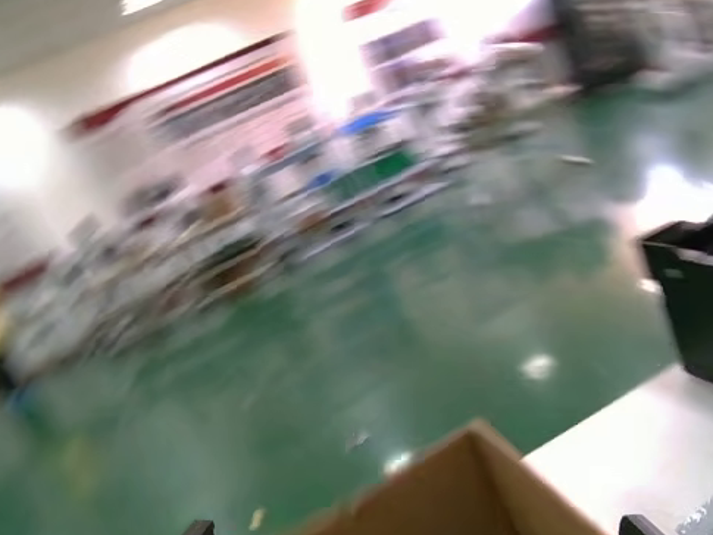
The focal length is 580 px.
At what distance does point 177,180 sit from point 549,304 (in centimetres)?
443.0

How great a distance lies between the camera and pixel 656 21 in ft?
19.040

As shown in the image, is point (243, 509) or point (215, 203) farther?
point (215, 203)

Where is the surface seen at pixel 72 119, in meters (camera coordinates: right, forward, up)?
(-2.735, 5.814, 1.423)

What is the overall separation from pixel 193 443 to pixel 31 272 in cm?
345.0

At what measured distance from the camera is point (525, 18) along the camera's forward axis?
6.077 meters

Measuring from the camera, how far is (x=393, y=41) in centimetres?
619.3

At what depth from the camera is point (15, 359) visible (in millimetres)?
5821

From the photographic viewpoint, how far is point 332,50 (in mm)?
6166

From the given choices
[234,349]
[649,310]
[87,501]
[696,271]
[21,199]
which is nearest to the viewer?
[696,271]

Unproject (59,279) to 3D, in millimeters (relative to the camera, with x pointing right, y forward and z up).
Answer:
(-2939, 5912, -130)

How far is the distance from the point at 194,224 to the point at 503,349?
14.189ft

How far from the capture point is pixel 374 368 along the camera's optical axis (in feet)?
10.530

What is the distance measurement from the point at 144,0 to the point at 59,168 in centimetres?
182.1

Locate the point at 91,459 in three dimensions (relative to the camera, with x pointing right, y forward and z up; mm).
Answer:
(-1738, 3849, -1265)

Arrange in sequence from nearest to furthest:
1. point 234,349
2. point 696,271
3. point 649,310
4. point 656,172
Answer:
point 696,271 < point 649,310 < point 656,172 < point 234,349

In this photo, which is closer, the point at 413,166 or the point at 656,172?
the point at 656,172

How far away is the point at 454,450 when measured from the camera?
41.5 centimetres

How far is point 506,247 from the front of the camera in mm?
4049

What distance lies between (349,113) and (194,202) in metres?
1.888

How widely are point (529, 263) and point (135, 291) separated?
14.024ft

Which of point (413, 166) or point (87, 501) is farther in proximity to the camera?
point (413, 166)

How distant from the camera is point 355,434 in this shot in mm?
2645
